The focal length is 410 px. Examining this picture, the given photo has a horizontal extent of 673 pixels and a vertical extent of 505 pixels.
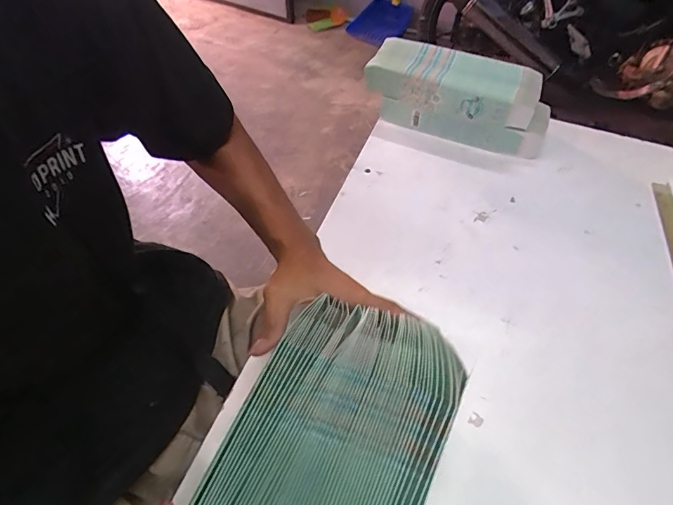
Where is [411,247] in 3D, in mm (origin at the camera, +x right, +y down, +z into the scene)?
(94, -6, 504)

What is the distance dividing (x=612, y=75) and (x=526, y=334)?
1.597 metres

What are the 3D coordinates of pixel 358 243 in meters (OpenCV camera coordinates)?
(0.028, -0.011, 0.500)

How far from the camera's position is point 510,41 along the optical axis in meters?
1.490

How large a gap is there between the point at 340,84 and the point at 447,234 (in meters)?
1.553

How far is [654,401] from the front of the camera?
37.9 cm

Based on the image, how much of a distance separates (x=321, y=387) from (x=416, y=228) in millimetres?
278

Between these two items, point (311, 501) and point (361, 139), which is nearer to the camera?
point (311, 501)

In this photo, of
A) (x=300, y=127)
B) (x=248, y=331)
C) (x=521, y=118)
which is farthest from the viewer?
(x=300, y=127)

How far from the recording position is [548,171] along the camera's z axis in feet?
1.906

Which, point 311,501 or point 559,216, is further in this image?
point 559,216

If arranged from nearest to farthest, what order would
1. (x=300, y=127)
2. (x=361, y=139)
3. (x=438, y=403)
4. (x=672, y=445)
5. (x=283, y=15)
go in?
(x=438, y=403) < (x=672, y=445) < (x=361, y=139) < (x=300, y=127) < (x=283, y=15)

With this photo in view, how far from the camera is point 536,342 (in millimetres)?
430

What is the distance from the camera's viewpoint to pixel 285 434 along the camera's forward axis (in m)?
0.291

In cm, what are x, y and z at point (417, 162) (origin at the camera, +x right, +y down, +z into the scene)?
(12.2, -13.4, 60.9)

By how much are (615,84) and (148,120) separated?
70.13 inches

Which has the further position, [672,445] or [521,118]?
[521,118]

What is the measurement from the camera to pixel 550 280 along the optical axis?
0.480 metres

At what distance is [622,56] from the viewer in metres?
1.453

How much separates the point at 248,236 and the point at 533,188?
1.032m

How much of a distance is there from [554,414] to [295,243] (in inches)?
11.76

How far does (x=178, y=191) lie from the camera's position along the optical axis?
1526 millimetres

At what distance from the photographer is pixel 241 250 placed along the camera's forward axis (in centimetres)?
144.3
